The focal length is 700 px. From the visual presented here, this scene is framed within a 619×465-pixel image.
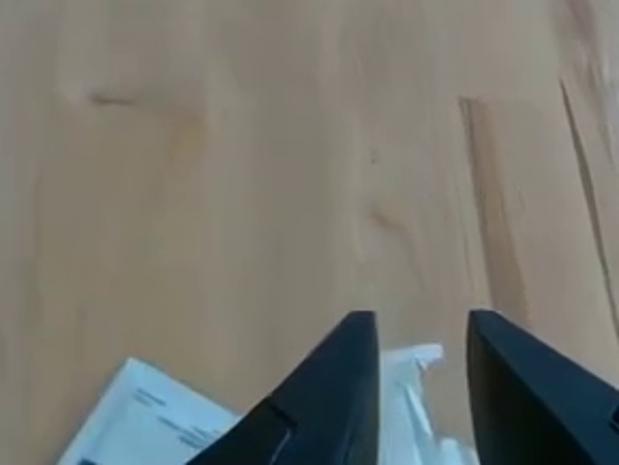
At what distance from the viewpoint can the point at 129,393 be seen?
182 millimetres

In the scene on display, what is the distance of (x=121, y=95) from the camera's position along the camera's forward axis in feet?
0.703

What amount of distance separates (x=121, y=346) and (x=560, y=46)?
0.193 metres

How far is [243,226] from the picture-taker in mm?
206

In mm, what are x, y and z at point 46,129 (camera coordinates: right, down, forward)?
(-74, -29, 205)

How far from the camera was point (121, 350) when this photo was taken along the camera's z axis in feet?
0.610

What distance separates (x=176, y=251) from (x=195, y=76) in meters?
0.059

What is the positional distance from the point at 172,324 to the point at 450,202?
9.5cm

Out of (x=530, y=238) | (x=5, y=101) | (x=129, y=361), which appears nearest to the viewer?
(x=129, y=361)

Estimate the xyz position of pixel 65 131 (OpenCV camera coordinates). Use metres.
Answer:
(-0.069, -0.029, 0.206)

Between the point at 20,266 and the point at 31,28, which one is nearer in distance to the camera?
the point at 20,266

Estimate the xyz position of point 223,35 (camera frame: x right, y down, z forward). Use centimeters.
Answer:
(-2.7, -6.4, 23.0)

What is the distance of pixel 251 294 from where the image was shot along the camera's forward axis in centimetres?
19.9

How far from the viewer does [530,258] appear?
223mm

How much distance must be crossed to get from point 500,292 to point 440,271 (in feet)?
0.069

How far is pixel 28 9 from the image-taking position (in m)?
0.219

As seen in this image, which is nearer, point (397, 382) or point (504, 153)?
point (397, 382)

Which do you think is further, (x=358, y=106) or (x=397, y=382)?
(x=358, y=106)

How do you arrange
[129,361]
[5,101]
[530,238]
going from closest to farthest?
[129,361] → [5,101] → [530,238]

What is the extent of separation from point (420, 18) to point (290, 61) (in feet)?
0.181

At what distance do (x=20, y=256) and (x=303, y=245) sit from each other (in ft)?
0.249

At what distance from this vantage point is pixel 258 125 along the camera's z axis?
0.723 ft

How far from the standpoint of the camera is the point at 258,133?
219mm
